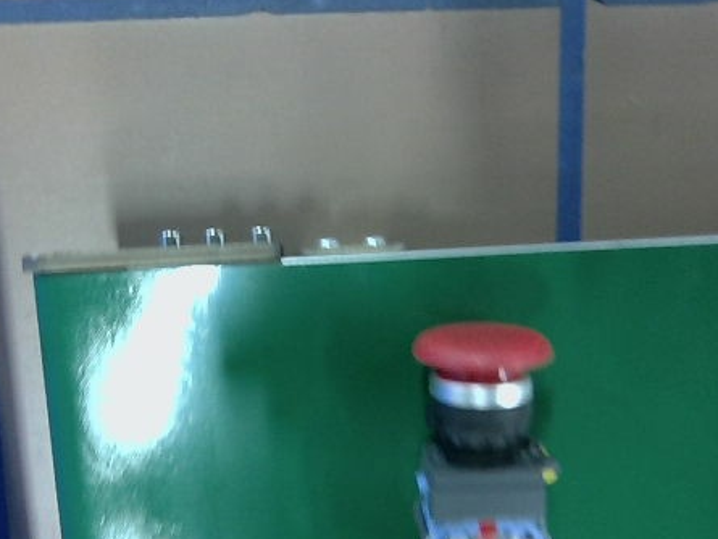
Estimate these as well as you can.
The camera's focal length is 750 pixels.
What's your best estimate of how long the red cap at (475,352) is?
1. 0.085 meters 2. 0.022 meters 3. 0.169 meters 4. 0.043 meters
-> 4
